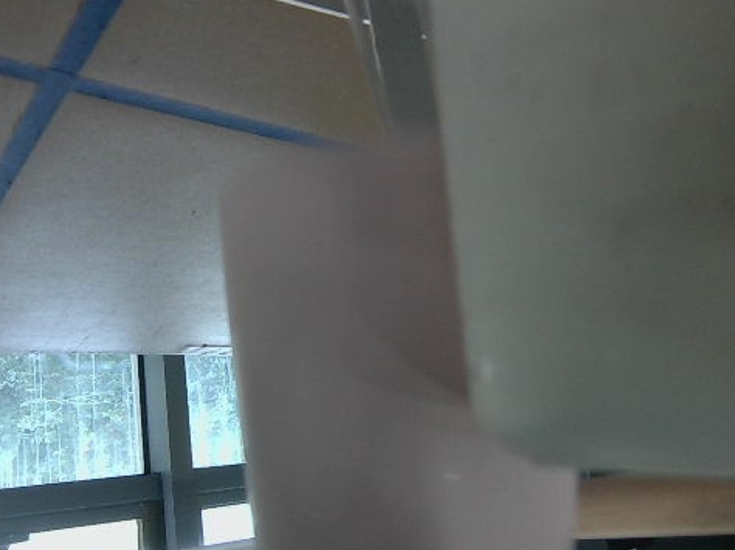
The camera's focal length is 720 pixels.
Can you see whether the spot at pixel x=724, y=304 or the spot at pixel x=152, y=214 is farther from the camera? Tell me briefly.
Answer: It would be the spot at pixel x=152, y=214.
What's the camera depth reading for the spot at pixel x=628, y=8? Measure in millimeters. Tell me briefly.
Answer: I'd say 64 mm.
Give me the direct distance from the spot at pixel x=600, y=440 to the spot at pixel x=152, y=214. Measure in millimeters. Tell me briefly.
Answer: ~340 mm
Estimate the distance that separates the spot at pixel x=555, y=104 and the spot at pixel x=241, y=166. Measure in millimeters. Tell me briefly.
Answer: Close to 286 mm.
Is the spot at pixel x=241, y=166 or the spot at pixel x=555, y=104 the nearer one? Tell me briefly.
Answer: The spot at pixel x=555, y=104 is the nearer one.
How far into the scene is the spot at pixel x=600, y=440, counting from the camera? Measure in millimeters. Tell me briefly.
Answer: It's roughly 71 mm from the lens.
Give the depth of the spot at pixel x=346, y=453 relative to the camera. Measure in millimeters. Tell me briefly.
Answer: That's 92 mm.
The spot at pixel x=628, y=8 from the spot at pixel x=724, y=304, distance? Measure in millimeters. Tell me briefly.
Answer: I'd say 27 mm.
